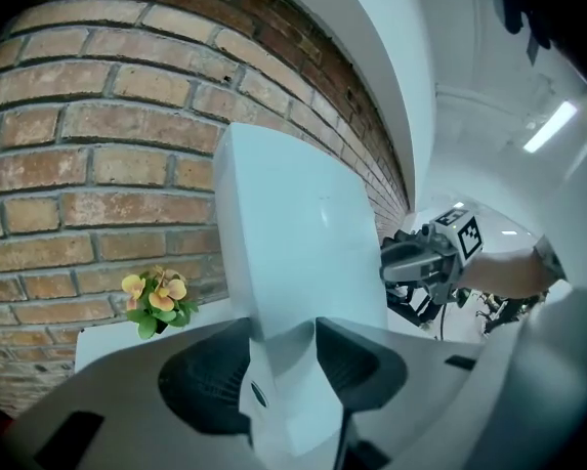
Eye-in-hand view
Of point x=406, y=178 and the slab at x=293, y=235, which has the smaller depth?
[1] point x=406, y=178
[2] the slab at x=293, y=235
[2]

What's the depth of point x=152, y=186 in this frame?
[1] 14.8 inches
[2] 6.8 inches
[2]

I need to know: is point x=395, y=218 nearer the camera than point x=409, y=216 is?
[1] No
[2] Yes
[2]

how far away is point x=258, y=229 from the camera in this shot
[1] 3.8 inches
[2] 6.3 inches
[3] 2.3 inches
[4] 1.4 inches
[1]

